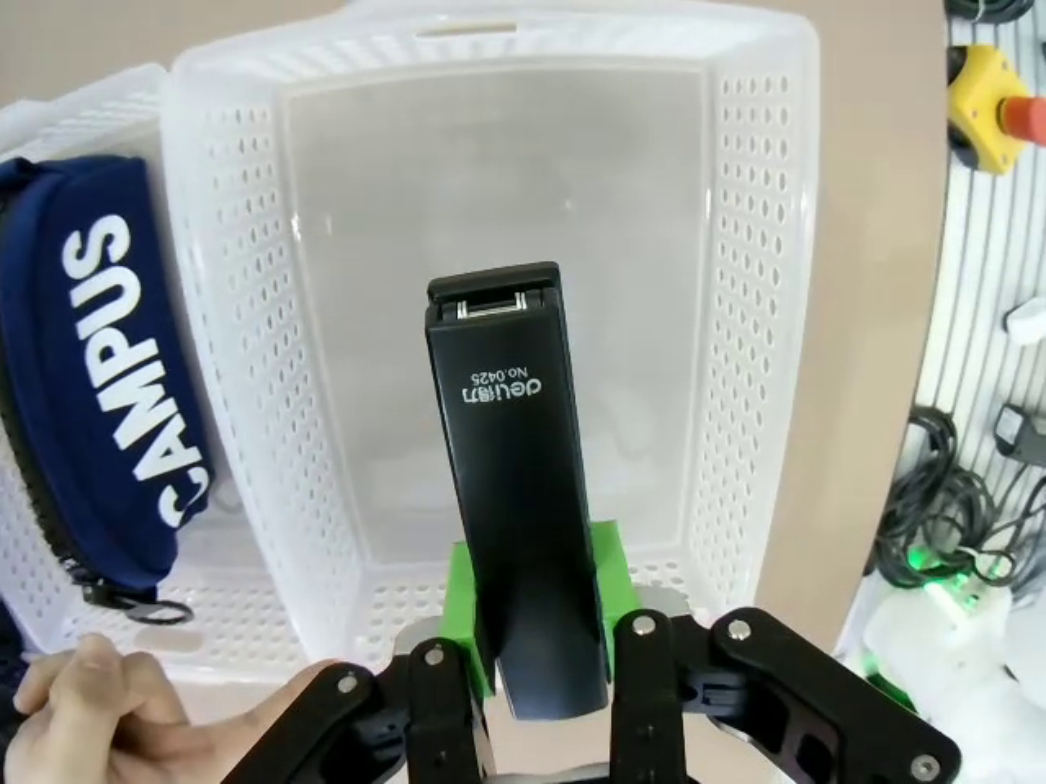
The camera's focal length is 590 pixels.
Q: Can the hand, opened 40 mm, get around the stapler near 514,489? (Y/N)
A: Y
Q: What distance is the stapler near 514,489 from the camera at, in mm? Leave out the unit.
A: 122
